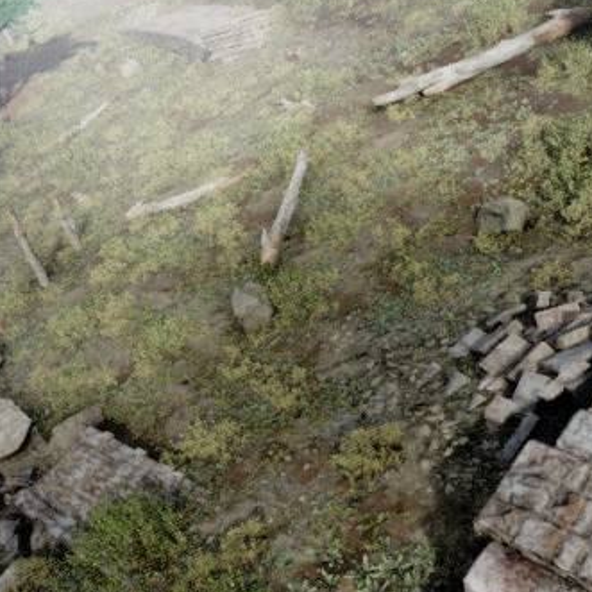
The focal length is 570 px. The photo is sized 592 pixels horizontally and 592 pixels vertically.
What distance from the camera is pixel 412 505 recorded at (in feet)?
24.2

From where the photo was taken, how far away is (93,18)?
148 ft

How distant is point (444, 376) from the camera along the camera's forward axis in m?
9.16

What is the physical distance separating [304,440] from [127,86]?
2707cm

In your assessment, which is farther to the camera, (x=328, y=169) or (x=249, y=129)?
(x=249, y=129)

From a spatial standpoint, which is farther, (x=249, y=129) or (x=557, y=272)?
(x=249, y=129)

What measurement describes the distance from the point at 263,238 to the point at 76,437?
623 centimetres

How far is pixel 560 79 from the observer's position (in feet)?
51.3

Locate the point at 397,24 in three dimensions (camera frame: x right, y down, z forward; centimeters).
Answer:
(349, -940, 2339)

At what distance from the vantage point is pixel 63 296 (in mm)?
15979

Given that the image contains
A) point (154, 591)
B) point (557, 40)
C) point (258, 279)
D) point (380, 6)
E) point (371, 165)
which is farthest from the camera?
point (380, 6)

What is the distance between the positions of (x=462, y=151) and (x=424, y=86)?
9.43 ft

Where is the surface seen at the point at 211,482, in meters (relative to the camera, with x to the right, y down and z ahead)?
(-1.38, 3.07, 8.89)

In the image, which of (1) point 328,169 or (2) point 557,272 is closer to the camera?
(2) point 557,272

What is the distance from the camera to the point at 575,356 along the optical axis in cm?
799

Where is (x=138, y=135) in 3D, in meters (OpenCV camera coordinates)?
(-6.68, -6.42, 25.08)

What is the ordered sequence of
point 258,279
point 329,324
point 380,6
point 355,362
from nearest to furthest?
1. point 355,362
2. point 329,324
3. point 258,279
4. point 380,6

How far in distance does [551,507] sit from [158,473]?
20.1ft

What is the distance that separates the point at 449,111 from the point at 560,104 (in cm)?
254

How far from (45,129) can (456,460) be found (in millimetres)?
29379

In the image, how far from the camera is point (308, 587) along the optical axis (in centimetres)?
683

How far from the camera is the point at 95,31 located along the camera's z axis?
42915 mm

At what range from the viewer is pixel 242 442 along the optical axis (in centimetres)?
932
